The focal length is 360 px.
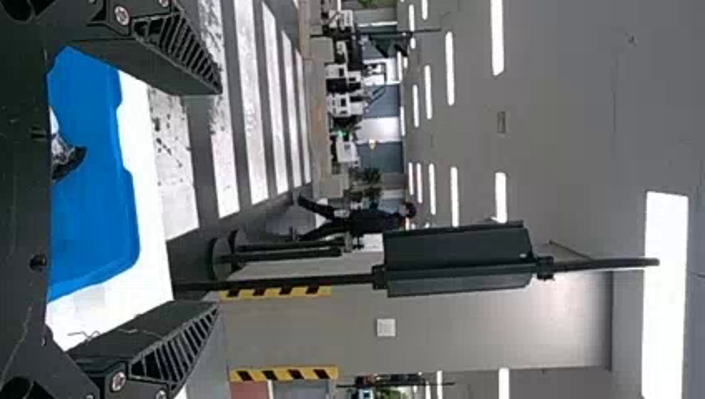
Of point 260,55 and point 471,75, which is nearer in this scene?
point 260,55

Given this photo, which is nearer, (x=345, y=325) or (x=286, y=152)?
(x=345, y=325)

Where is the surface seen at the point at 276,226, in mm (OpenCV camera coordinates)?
(-894, 339, 4236)

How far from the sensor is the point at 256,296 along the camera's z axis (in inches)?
99.84

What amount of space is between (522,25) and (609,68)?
1516 mm

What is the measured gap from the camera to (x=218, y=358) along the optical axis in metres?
2.475

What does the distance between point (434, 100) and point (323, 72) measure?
2481 mm

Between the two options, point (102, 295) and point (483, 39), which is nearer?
point (102, 295)

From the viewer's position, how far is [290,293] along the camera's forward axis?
252.3 cm

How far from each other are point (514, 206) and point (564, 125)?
1307mm

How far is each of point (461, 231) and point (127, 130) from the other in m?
1.542

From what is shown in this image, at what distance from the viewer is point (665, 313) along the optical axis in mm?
1931

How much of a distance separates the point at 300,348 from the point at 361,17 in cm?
866.8

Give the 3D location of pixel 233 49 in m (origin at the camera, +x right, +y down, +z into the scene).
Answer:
(-1.034, -1.295, 3.104)

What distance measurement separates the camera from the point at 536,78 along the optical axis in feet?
11.000

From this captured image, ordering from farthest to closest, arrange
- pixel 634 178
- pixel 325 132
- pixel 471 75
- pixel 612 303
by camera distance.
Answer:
pixel 325 132 > pixel 471 75 > pixel 612 303 > pixel 634 178

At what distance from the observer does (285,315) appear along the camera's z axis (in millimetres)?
2541

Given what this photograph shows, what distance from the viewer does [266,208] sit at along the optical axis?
12.709 ft

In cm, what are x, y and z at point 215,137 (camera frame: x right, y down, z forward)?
(-102.0, -45.3, 266.2)

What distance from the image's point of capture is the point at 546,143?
10.565 feet

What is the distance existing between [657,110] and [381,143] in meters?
9.057

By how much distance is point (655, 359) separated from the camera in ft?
6.619

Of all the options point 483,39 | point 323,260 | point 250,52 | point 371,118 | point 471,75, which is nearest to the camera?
point 323,260
